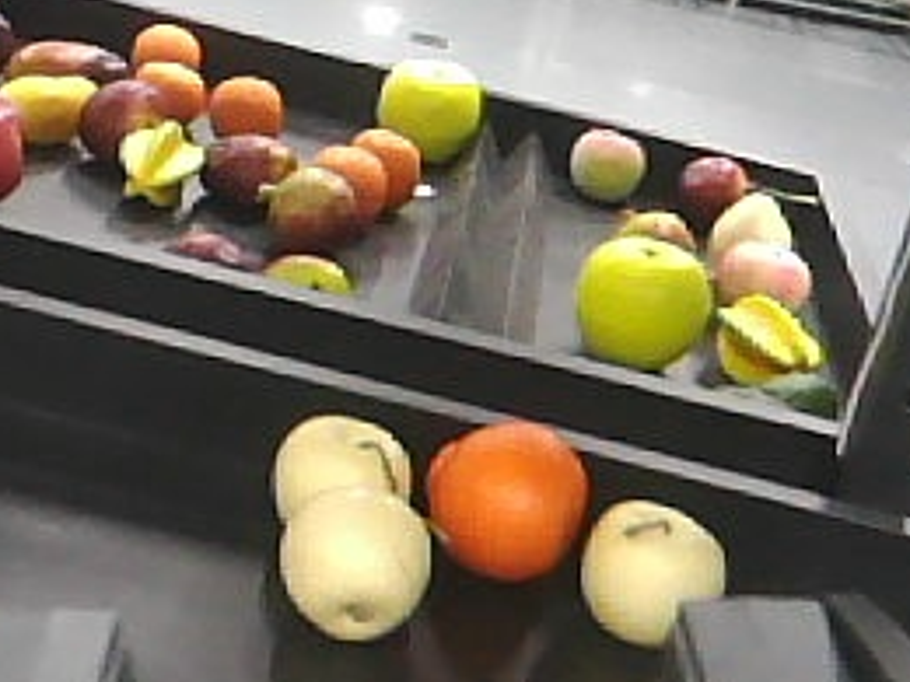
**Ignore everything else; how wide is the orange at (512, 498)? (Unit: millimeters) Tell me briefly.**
Best guess: 94 mm.

